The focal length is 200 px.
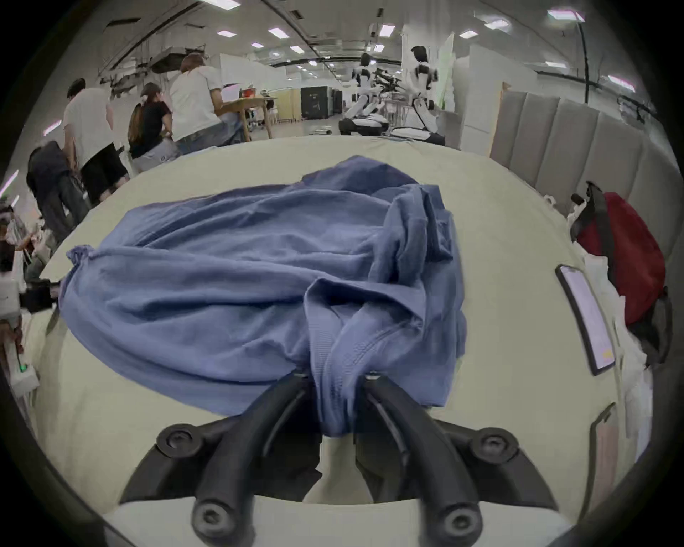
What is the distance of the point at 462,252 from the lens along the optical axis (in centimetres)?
19.4

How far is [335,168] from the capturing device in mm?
247

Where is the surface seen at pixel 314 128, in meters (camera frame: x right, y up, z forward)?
(-0.657, 3.498, 4.021)

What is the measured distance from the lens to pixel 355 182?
24.2 centimetres

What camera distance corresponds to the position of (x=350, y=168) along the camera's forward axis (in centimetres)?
24.3

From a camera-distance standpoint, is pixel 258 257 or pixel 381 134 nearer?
pixel 258 257

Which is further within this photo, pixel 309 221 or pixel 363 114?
pixel 363 114

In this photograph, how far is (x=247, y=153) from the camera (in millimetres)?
516

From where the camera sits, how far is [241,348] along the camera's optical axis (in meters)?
0.121

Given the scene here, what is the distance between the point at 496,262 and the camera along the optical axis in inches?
7.25

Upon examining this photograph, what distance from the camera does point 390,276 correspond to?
0.144 m

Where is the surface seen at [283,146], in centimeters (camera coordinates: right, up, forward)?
(-18.6, 40.7, 54.8)

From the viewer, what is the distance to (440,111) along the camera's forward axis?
2.139m

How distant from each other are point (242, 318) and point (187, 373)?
2.44 inches

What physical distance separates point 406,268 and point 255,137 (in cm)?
493.2

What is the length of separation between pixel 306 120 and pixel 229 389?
741.1cm

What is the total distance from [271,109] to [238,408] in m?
7.349

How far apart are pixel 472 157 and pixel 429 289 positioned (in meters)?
0.729

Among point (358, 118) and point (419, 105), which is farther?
point (358, 118)

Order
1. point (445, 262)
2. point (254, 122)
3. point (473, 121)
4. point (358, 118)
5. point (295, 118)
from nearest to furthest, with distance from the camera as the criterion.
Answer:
1. point (445, 262)
2. point (473, 121)
3. point (358, 118)
4. point (254, 122)
5. point (295, 118)

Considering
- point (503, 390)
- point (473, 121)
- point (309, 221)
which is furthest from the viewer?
point (473, 121)

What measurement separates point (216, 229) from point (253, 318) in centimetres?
13.3

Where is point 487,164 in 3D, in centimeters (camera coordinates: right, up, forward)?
(51.1, 38.6, 52.4)
